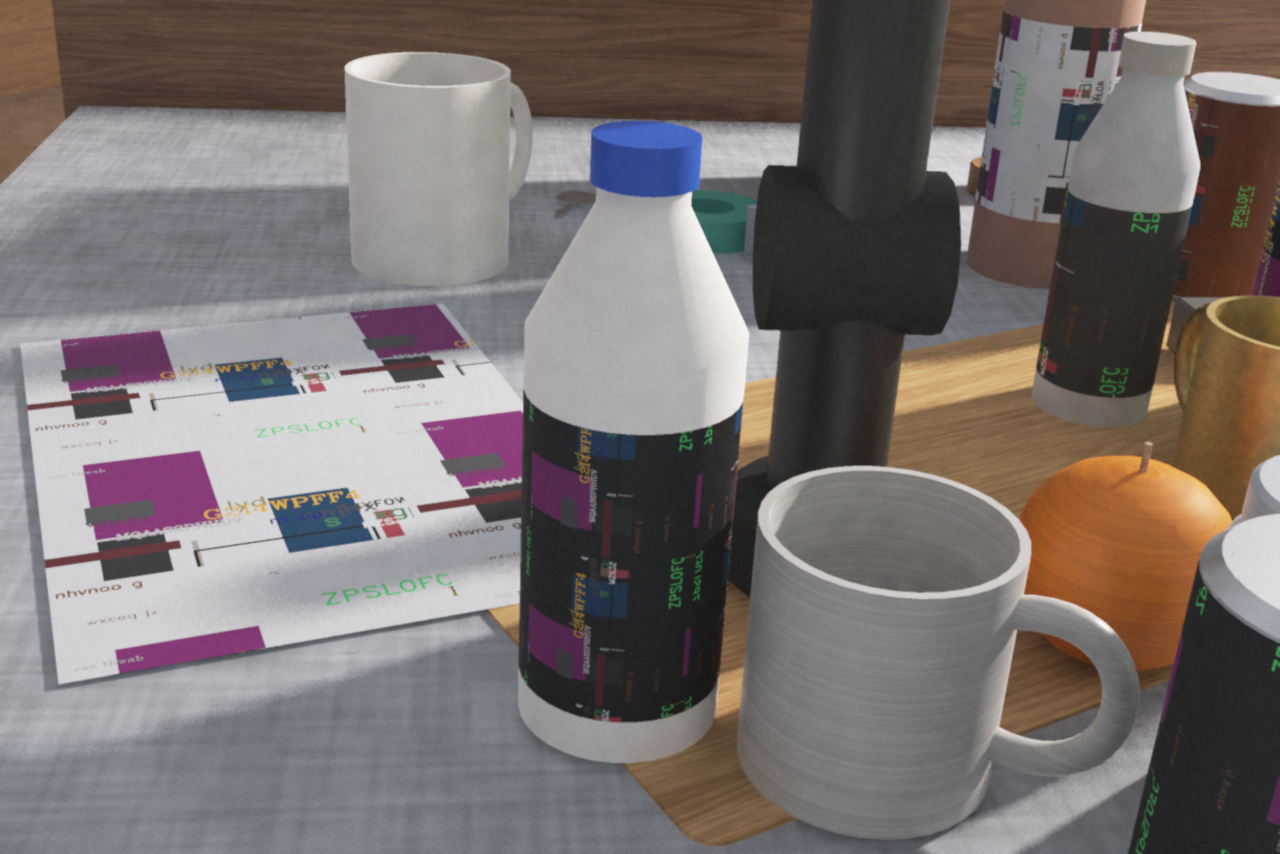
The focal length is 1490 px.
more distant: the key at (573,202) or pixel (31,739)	the key at (573,202)
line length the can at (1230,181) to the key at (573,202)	39.8 cm
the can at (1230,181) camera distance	81.4 cm
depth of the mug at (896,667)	40.0 cm
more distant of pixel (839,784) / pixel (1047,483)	pixel (1047,483)
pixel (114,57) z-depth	113.5 cm
